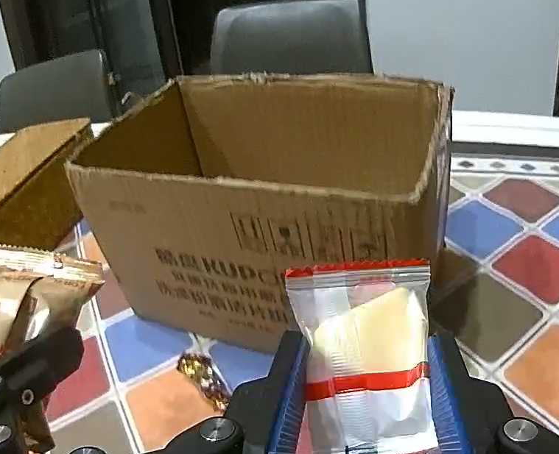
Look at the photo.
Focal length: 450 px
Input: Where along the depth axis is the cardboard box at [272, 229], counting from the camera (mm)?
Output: About 229 mm
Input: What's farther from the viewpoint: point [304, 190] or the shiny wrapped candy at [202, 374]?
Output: The shiny wrapped candy at [202, 374]
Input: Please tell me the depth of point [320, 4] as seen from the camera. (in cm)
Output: About 96 cm
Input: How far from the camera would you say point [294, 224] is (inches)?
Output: About 9 in
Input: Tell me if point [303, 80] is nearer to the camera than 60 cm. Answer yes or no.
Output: Yes
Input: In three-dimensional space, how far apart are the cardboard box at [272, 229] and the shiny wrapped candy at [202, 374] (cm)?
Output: About 13 cm
